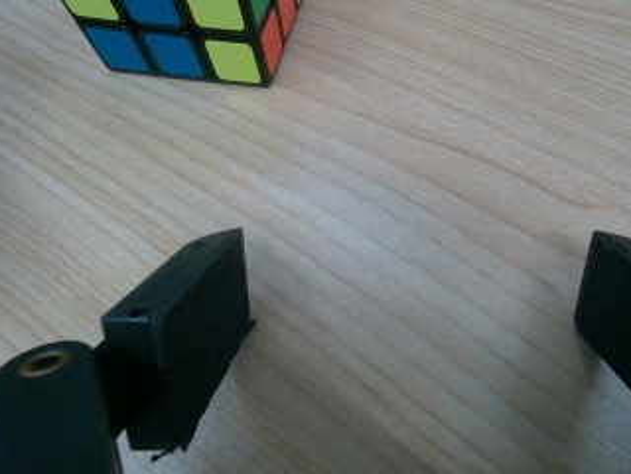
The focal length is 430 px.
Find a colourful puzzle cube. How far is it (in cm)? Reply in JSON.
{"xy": [200, 40], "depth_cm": 12.5}
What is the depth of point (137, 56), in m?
0.134
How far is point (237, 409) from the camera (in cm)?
9.3
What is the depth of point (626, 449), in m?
0.089
